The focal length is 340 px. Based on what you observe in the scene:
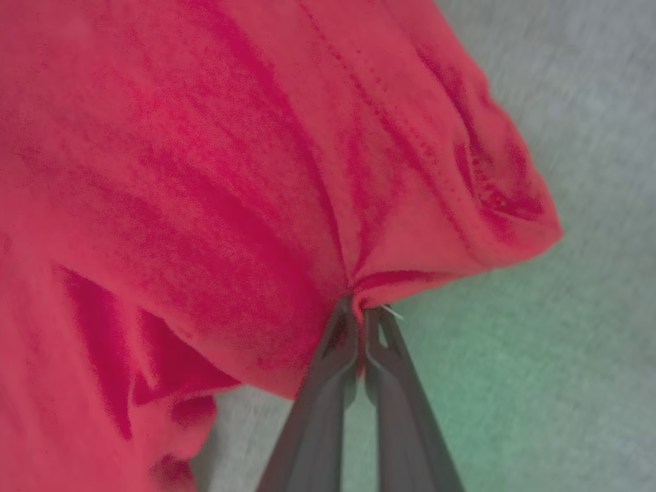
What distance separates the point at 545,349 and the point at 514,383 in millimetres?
14

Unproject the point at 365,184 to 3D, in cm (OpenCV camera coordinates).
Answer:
(1.0, -1.7, 8.9)

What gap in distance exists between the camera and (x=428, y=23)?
81mm

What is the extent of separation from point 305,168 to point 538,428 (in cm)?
10.8

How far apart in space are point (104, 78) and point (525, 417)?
15.9cm

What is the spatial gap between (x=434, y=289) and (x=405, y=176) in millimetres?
34

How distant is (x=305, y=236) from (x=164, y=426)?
68 millimetres

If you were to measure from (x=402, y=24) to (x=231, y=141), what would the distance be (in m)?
0.053

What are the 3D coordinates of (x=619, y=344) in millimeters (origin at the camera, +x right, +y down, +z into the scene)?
(89, 30, 95)

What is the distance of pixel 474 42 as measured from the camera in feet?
0.279

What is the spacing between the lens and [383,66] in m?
0.081

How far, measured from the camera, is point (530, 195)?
8.1 cm

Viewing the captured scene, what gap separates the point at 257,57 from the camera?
0.287 ft

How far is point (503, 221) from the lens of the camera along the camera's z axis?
0.082m

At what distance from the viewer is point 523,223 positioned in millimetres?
81

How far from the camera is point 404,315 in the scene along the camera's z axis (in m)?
0.099

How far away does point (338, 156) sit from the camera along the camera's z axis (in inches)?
3.50

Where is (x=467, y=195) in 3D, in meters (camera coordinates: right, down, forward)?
(0.035, -0.013, 0.081)
